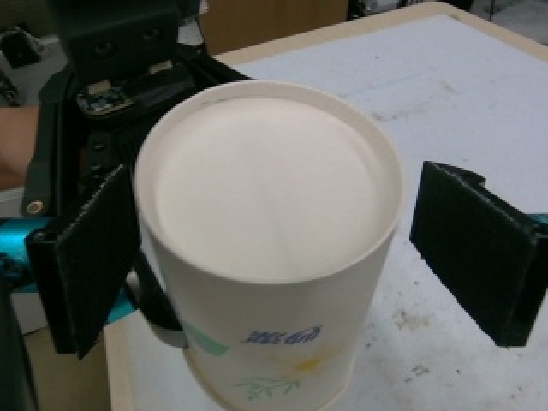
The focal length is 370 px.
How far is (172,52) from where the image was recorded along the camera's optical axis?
159 mm

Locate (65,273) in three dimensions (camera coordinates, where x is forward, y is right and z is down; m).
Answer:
(0.062, -0.036, 0.012)

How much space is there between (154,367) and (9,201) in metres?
1.329

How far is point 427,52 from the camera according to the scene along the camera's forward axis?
1.603 feet

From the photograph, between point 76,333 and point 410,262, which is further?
point 410,262

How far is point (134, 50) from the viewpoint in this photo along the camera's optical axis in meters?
0.147

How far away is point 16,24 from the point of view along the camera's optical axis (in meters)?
1.942

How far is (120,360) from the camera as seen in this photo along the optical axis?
0.231m

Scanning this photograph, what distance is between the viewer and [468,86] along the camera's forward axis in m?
0.427

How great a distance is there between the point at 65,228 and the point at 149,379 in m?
0.193

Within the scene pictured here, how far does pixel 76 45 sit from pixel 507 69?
0.474m

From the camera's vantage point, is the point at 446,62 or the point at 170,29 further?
the point at 446,62

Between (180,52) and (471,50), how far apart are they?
444 mm

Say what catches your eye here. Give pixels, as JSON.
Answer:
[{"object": "cup", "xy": [269, 190]}]

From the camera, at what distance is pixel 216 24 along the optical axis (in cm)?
172.7

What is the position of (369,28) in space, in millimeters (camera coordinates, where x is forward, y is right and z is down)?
(557, 138, -260)

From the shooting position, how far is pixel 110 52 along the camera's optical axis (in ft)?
0.465

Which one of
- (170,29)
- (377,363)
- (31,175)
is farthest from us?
(377,363)
